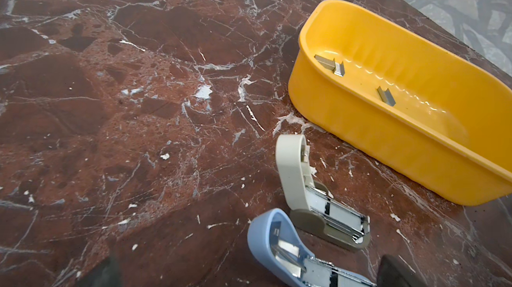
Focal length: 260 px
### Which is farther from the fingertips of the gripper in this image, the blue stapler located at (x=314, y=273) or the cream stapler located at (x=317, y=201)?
the cream stapler

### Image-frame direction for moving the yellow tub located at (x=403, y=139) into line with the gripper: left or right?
left

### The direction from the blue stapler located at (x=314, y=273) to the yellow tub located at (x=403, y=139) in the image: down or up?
up

